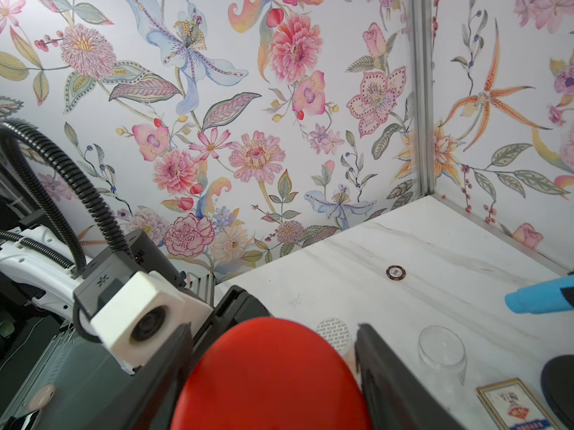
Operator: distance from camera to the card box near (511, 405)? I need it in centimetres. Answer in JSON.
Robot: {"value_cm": 35.2}
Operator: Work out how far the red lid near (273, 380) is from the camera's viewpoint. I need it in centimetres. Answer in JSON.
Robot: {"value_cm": 8.3}
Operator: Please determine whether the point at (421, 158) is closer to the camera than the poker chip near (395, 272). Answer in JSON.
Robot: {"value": false}
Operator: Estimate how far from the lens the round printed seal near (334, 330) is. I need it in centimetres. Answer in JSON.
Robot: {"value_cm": 39.4}
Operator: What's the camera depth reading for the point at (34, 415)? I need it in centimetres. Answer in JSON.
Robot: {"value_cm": 55.6}
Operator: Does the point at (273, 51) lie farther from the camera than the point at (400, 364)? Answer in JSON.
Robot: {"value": true}
